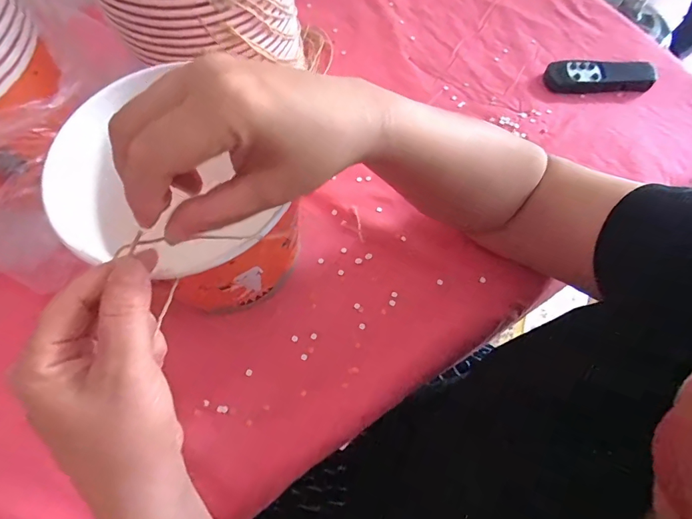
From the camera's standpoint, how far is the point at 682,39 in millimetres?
1805

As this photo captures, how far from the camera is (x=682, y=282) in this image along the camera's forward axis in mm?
291

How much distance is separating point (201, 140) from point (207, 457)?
254 millimetres

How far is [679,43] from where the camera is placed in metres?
1.811

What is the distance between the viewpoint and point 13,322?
349 millimetres

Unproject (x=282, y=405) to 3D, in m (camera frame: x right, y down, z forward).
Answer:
(-0.051, 0.117, 0.332)

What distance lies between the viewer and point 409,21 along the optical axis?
51.6 centimetres

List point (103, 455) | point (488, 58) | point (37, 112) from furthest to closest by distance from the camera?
point (488, 58) → point (37, 112) → point (103, 455)

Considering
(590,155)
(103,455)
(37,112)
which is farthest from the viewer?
(590,155)

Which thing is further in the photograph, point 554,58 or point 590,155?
point 554,58

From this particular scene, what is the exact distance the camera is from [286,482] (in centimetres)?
31.8

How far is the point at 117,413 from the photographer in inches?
6.86

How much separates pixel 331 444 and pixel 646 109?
49.1 cm

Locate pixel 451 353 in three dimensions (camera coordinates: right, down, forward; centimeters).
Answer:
(8.9, 8.0, 35.1)

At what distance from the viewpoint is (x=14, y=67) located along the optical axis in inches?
11.99

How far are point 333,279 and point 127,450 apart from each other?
0.224 m

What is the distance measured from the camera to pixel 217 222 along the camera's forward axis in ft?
0.629

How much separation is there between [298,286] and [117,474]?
0.212 metres

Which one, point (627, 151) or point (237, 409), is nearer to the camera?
point (237, 409)

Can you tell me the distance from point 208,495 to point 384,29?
1.712 feet

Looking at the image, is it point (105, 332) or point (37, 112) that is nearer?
point (105, 332)

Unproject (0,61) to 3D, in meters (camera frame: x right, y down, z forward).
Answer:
(-0.248, -0.142, 0.297)

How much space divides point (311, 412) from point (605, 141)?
402 mm
